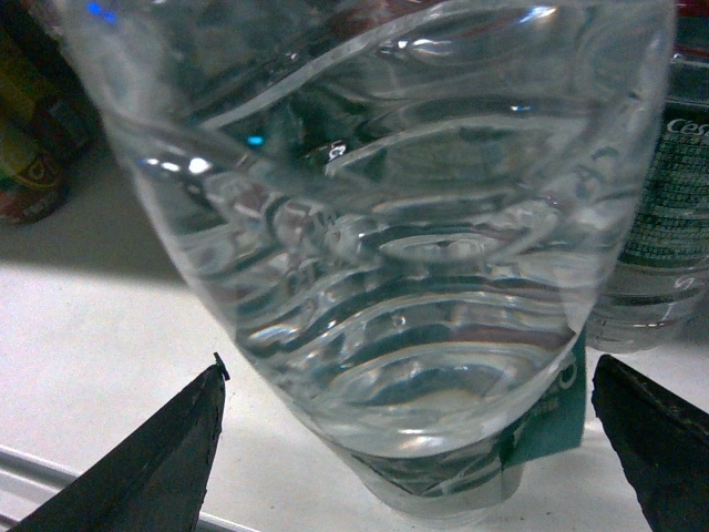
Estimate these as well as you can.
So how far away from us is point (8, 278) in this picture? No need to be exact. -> The depth is 31 cm.
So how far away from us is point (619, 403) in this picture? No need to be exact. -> The depth is 9 cm.
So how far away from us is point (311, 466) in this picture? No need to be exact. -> The depth is 19 cm.
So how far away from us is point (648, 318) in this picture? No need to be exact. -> The depth is 16 cm.
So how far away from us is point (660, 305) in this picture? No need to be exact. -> The depth is 16 cm.
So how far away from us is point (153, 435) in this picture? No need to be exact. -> The depth is 8 cm.
